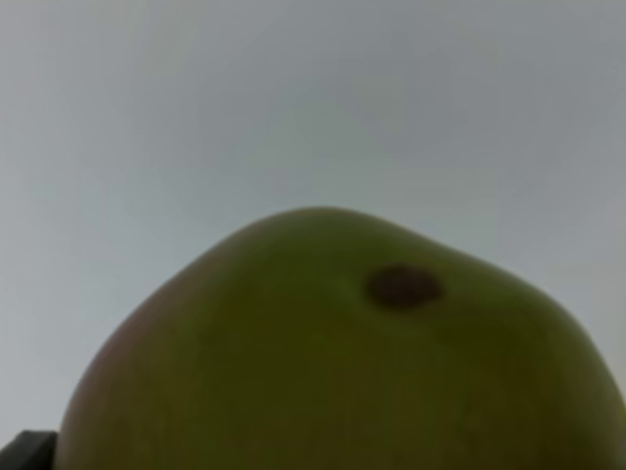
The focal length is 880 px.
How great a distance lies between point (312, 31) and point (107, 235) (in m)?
0.073

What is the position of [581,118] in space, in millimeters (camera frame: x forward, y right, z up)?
(208, 63, 27)

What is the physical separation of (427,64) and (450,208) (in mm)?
36

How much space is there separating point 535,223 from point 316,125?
5.9 centimetres

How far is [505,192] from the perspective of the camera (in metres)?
0.215

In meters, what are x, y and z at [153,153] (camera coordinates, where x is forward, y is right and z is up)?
(0.217, -0.039, 0.020)

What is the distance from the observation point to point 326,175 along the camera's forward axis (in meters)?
0.216

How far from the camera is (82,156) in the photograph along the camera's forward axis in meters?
0.218

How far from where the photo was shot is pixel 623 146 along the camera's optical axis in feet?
0.688

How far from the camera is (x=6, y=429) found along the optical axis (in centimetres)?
24.6

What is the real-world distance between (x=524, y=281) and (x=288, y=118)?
2.83 inches

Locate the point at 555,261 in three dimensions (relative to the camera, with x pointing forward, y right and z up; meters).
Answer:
(0.220, 0.060, -0.007)

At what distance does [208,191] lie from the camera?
0.722 feet

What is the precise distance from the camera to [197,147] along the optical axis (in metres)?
0.216

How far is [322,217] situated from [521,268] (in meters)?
0.052

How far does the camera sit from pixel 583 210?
0.216m

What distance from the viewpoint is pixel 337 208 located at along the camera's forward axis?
0.218 meters

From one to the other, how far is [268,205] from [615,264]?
8.7cm
